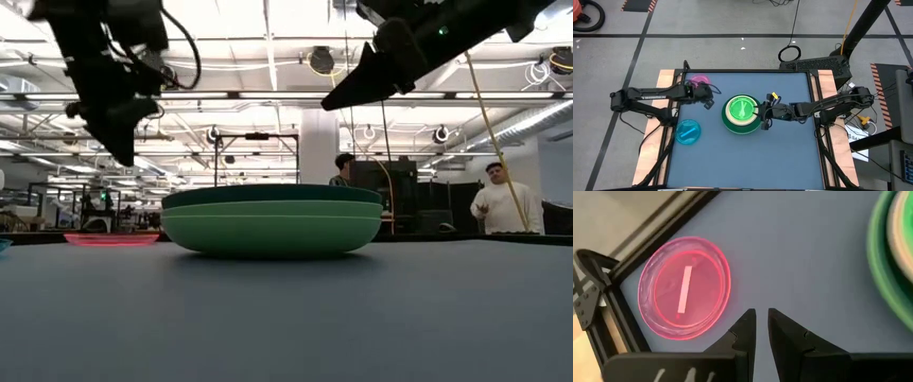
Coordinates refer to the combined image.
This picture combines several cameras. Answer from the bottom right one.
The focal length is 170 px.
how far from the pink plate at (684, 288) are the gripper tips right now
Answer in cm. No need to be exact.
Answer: 19 cm.
